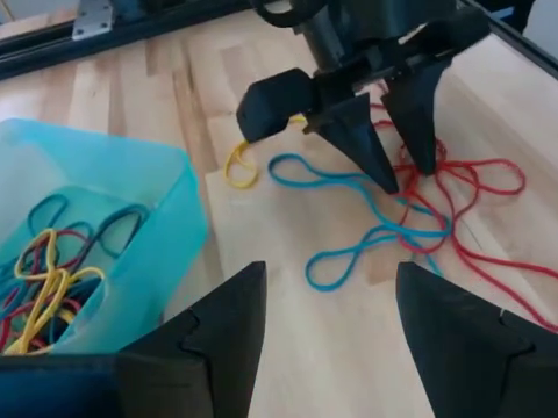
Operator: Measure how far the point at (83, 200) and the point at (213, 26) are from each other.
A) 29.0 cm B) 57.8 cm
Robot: A
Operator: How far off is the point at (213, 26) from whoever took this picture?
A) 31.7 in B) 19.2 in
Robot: B
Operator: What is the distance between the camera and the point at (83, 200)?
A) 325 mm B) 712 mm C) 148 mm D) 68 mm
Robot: A
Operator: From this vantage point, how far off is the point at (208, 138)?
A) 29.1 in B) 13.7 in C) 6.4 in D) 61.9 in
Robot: B
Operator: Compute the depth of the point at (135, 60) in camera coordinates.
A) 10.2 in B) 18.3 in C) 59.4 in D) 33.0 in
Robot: B
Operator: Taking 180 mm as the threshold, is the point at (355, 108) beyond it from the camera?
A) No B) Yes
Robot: B
